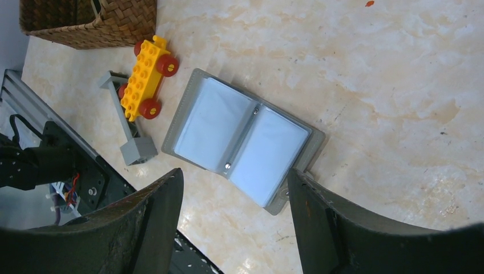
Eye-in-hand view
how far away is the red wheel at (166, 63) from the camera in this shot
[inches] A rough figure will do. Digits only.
12

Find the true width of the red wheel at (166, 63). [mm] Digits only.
27

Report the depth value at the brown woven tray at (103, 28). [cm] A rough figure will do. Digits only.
30

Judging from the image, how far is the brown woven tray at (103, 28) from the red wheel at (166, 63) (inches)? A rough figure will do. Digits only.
3

